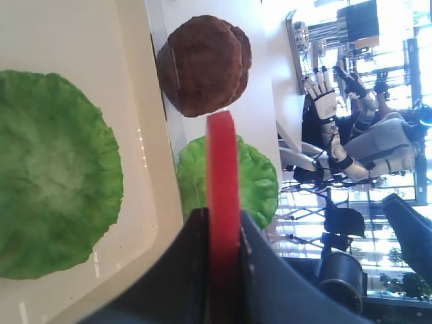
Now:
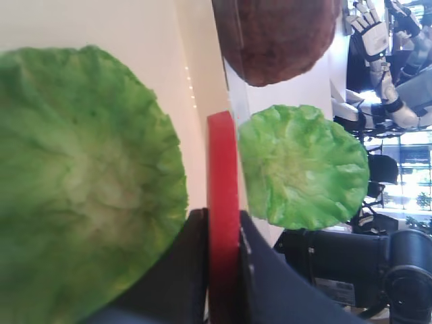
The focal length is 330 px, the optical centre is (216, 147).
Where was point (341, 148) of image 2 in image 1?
[257, 167]
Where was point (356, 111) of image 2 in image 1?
[314, 162]
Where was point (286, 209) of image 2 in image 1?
hidden
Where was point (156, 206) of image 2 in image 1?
[95, 193]
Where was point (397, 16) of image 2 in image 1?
[347, 80]
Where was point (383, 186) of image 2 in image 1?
[351, 239]
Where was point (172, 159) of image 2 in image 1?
[112, 160]
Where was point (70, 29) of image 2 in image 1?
[42, 63]
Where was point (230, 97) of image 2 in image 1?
[166, 123]
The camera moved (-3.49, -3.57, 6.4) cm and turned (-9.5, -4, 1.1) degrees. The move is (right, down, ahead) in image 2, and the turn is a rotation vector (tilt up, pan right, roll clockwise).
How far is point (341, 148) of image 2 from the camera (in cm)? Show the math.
Same point in image 1: (257, 167)
Lens distortion: small
With the camera's turn undone = (257, 167) rotated by (9.5, 4, -1.1) degrees = (281, 111)
Shift in x = 281 − 341 = -60 px
Pixels from centre = 281 − 216 = 65 px
Depth = (focal length × move right − pixels from centre × move ahead) ÷ shift = (330 × (-3.49) − 65 × 6.4) ÷ (-60) = (-1151.7 − 416) ÷ (-60) = -1567.7 ÷ (-60) = 26.1 cm
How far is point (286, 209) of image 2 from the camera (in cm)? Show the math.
Same point in image 1: hidden, so can't triangulate
Depth by eye ≈ 30.1 cm
